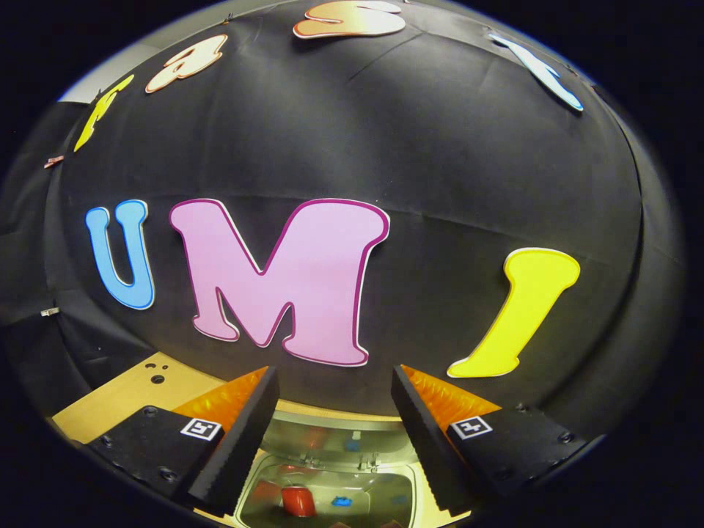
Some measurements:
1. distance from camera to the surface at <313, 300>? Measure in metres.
0.324 metres
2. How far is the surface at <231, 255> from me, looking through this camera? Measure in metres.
0.316 metres
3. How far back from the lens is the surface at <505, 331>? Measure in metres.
0.300 metres
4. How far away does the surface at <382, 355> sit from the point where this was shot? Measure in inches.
13.8 inches
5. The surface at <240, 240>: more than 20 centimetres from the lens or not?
Yes
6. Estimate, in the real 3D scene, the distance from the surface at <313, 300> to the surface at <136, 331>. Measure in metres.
0.629 metres
